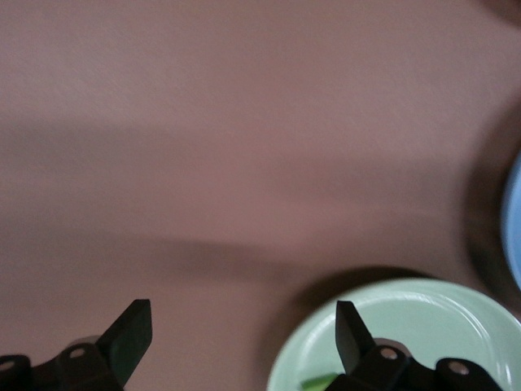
- How should I move, left or right, to get my gripper in line with the blue plate seen at (509, 242)?
- Relative to my fingers, the blue plate seen at (509, 242) is on my right.
- up or down, tool frame, gripper line to the green plate seen at (442, 319), how far
In cm, please.
- The end-effector-frame vertical offset from the gripper line to the green plate seen at (442, 319) comes out to 3.6 cm down.
- How far to the side of the end effector does the green plate seen at (442, 319) lie (cm)?
- The arm's lateral step to align the jaws with the green plate seen at (442, 319) is 14.6 cm to the right.
